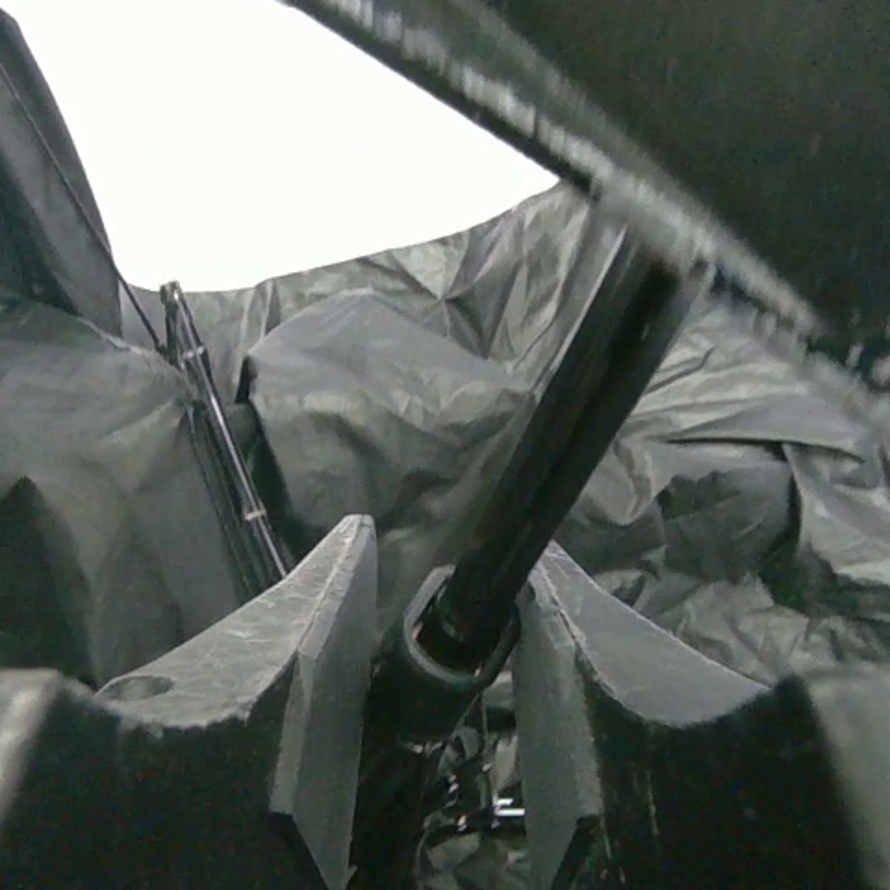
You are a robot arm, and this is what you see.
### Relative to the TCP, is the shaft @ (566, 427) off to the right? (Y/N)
Y

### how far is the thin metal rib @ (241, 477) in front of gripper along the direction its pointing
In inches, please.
The thin metal rib @ (241, 477) is 3.1 inches ahead.

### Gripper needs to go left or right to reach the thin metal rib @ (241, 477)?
The thin metal rib @ (241, 477)? left.

